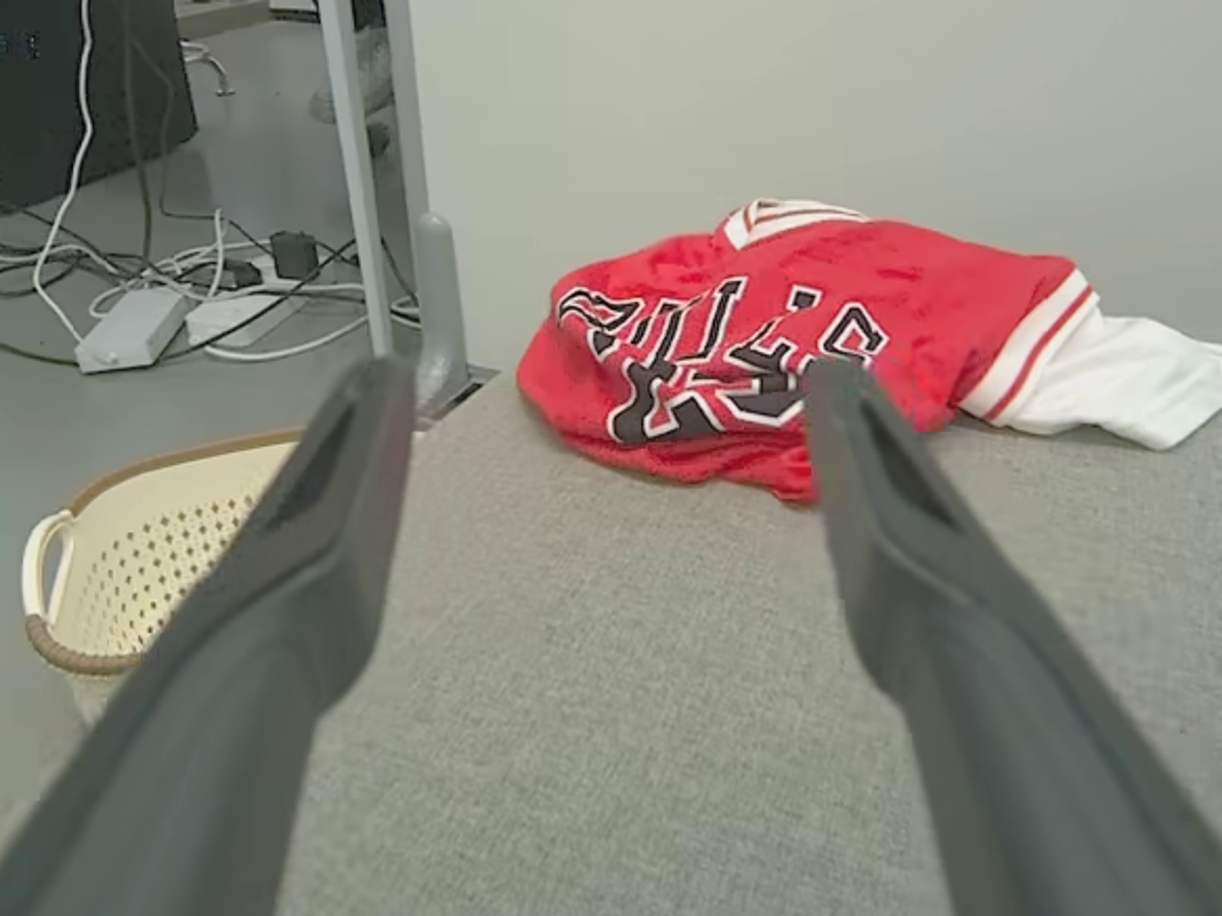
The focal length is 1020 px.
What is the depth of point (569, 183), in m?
0.972
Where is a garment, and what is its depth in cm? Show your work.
Location: (686, 334)
Endpoints: (549, 305), (1199, 424)
Size in the image = √((1199 − 549)² + (424 − 305)²) = 661 px
Real size ≈ 25.9 cm
Depth = focal length × real size ÷ size in the image = 1020 × 25.9 ÷ 661 = 40.0 cm
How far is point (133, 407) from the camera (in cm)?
131.9
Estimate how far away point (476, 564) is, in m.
0.346
